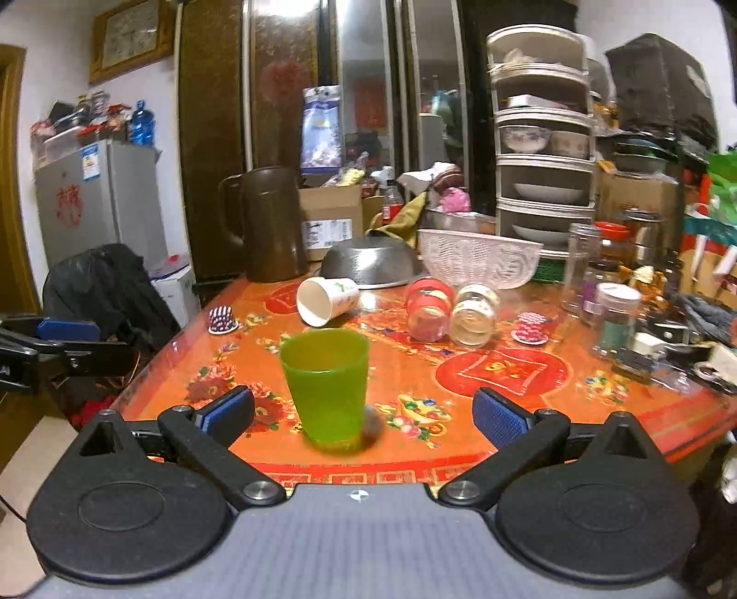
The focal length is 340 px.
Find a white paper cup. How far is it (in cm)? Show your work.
Pixel: (324, 300)
Opposite edges: (295, 302), (357, 302)
Size in the image = 357 - 295 = 62 px
Actual size ≈ 9.4 cm
Depth = focal length · actual size / size in the image = 340 · 9.4 / 62 = 51.5 cm
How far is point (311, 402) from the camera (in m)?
0.25
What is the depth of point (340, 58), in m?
1.09
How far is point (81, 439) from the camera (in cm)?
6.2
